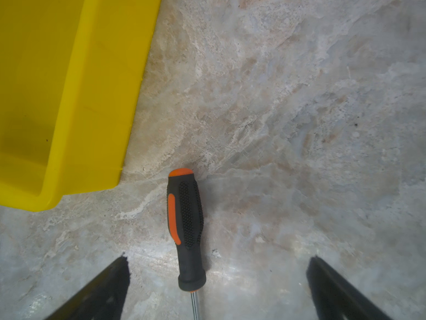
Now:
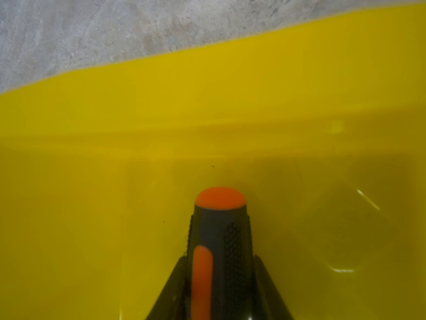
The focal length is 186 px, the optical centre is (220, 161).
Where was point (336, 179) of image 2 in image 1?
out of view
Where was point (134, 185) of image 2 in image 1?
out of view
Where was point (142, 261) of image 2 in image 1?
[41, 25]
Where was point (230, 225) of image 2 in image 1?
moved
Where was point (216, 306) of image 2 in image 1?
moved
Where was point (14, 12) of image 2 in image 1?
out of view
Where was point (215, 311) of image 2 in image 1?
moved
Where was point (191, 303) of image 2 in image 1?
on the gripper
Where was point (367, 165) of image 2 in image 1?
out of view
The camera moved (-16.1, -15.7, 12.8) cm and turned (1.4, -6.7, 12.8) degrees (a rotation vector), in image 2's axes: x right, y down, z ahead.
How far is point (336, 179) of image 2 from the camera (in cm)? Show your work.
In image 1: out of view, so can't triangulate
Depth ≈ 8.6 cm
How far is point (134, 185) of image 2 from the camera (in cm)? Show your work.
In image 1: out of view, so can't triangulate
Depth ≈ 11.5 cm
